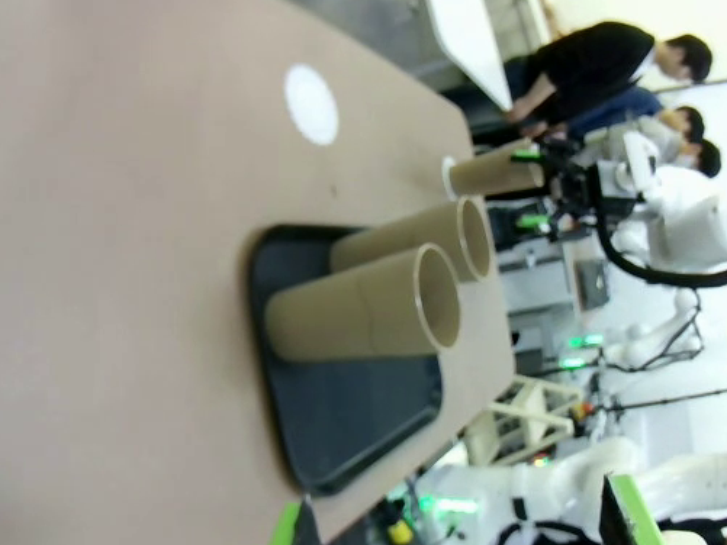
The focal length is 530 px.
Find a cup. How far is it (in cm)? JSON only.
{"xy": [393, 305], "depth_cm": 38.8}
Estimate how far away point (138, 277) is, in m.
0.34
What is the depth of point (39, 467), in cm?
24.8
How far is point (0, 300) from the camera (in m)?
0.24
